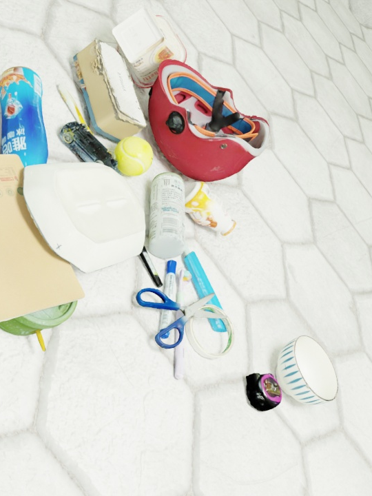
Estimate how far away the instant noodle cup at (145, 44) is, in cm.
117.3
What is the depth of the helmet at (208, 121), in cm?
115.7
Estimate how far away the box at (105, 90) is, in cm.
108.0
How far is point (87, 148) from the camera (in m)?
0.980
